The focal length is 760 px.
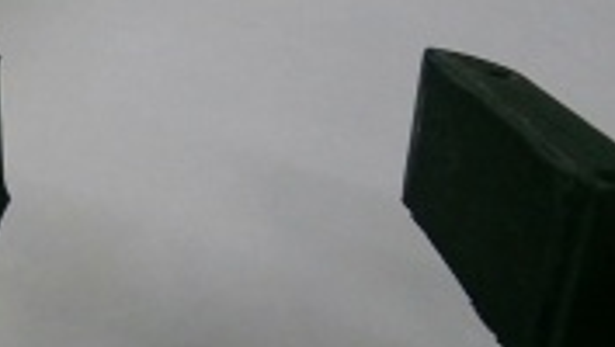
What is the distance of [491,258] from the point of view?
0.294ft

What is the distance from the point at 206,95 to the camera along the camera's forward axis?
173mm

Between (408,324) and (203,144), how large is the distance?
0.055 meters

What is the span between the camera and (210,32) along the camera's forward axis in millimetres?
187

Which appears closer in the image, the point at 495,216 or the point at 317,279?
the point at 495,216

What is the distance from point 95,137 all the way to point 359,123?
0.190 feet

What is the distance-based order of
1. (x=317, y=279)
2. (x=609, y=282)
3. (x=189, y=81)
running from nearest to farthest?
(x=609, y=282), (x=317, y=279), (x=189, y=81)

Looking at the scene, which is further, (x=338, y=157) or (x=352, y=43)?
(x=352, y=43)

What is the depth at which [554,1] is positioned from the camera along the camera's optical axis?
20.7 cm

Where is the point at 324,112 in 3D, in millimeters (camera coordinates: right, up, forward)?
(3, 14, 173)

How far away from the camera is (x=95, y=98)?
169mm

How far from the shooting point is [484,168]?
8.9cm

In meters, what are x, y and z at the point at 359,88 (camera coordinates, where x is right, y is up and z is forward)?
(0.011, 0.020, 0.179)

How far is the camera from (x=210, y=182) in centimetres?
15.6

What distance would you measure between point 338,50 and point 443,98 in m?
0.093

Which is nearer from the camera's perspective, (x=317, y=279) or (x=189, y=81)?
(x=317, y=279)

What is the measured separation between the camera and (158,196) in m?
0.153

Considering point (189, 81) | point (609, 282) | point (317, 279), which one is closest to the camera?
point (609, 282)

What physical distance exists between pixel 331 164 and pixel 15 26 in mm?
88

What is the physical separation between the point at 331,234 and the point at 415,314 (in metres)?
0.021

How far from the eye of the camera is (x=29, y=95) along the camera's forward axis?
0.167 meters

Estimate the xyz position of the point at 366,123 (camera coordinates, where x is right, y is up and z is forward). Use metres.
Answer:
(0.012, 0.011, 0.172)
